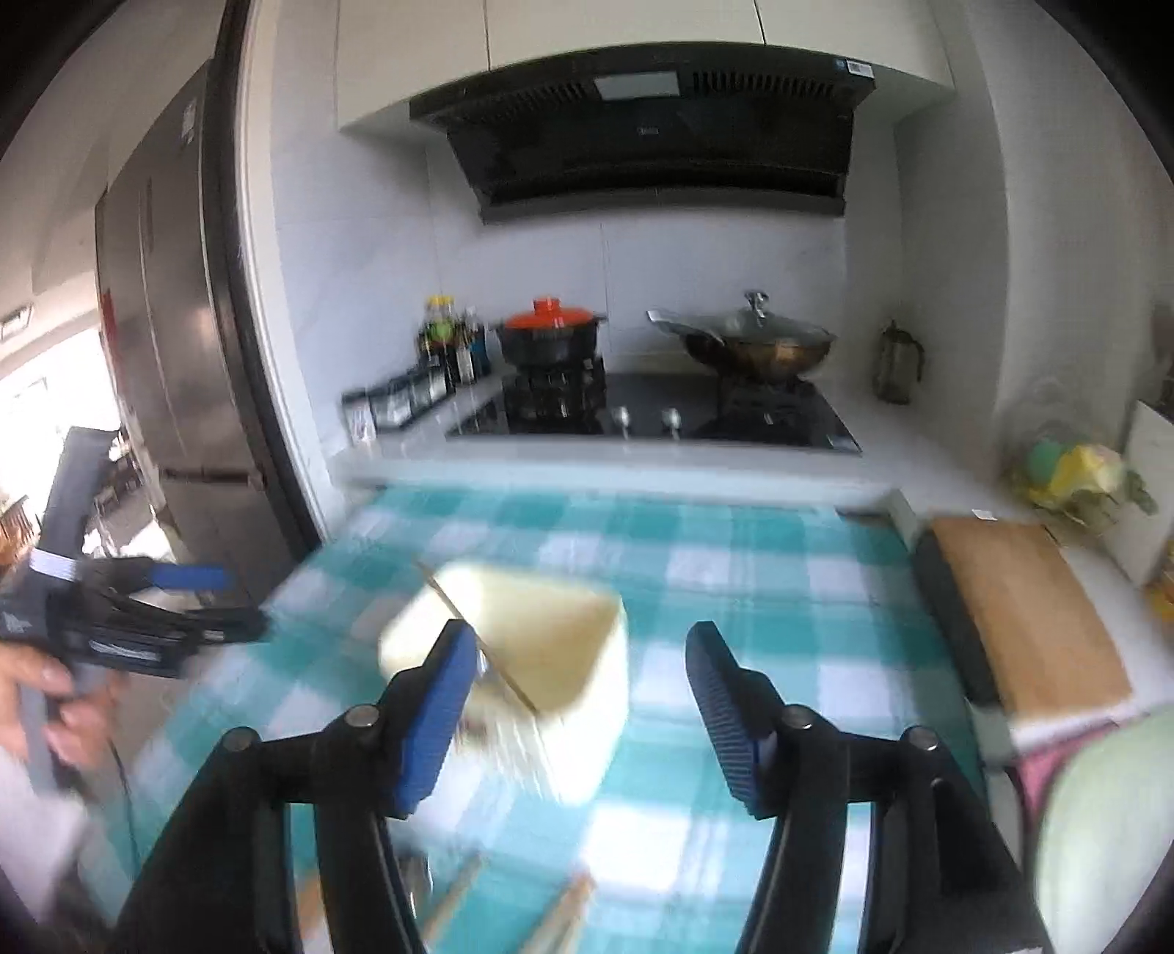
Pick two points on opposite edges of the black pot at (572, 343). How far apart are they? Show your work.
Actual span ≈ 20.0 cm
Edge pixels: (501, 347), (597, 339)
Span in pixels = √((597 − 501)² + (347 − 339)²) = 96 px
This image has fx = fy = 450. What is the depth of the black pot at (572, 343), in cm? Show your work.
Depth = focal length × actual span ÷ span in pixels = 450 × 20.0 ÷ 96 = 93.8 cm
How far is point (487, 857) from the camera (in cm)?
26.3
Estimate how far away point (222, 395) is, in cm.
74.4
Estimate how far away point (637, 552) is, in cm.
57.8
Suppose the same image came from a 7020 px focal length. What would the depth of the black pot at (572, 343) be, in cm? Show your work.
Depth = focal length × actual span ÷ span in pixels = 7020 × 20.0 ÷ 96 = 1462.5 cm
